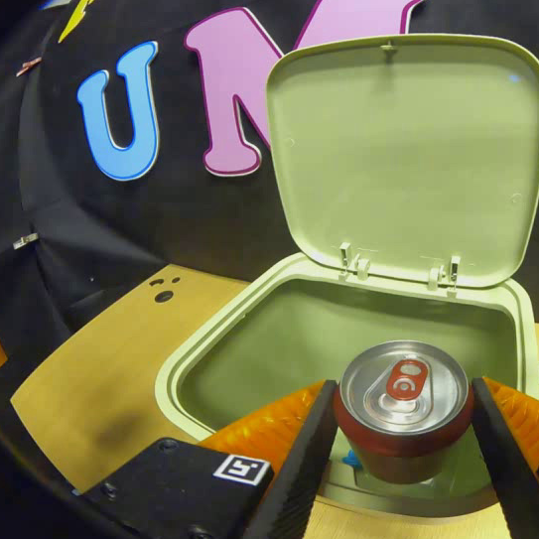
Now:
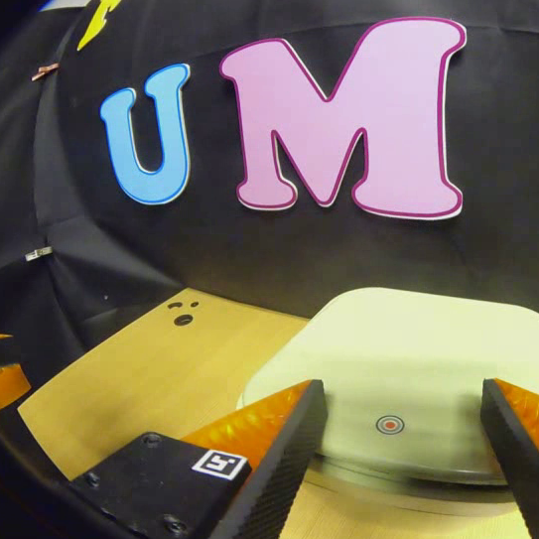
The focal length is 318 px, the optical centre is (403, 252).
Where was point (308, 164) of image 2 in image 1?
[270, 126]
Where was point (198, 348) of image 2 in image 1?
[179, 324]
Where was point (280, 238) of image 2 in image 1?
[251, 206]
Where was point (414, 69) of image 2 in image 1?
[374, 23]
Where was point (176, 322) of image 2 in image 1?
[157, 299]
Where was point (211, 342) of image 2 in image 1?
[192, 317]
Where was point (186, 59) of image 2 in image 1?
[154, 36]
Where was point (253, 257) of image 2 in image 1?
[227, 228]
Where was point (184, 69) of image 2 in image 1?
[152, 46]
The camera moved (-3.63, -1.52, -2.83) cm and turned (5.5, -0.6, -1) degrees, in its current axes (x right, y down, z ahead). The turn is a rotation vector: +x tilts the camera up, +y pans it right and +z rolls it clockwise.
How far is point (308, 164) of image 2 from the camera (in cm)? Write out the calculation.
In image 1: (270, 126)
Lens distortion: too large to triangulate
Depth by eye ~ 42.1 cm
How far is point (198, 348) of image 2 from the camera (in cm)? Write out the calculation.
In image 1: (179, 324)
Lens distortion: too large to triangulate
Depth by eye ~ 56.3 cm
